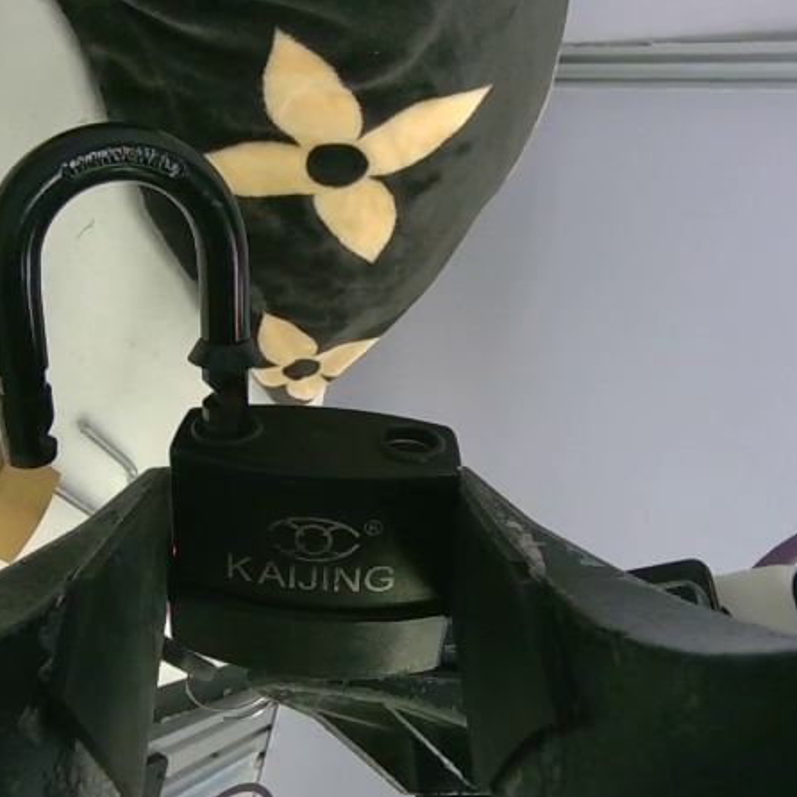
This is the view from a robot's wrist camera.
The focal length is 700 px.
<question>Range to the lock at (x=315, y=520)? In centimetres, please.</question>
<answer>12.3 cm</answer>
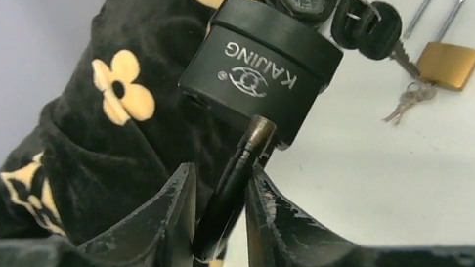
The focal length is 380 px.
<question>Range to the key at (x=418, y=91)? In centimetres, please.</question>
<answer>42.0 cm</answer>
